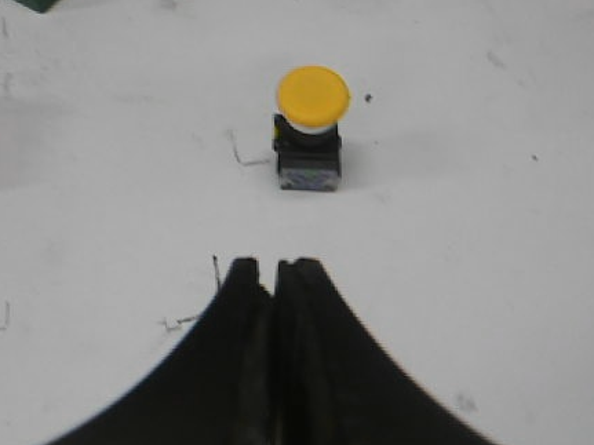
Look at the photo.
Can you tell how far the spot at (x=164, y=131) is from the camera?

approx. 41.2 cm

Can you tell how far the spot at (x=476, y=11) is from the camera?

approx. 46.7 cm

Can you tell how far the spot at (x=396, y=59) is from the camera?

approx. 44.6 cm

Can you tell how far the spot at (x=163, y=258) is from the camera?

approx. 37.3 cm

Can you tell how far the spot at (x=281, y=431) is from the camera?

approx. 9.8 cm

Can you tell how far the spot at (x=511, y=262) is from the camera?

approx. 37.9 cm

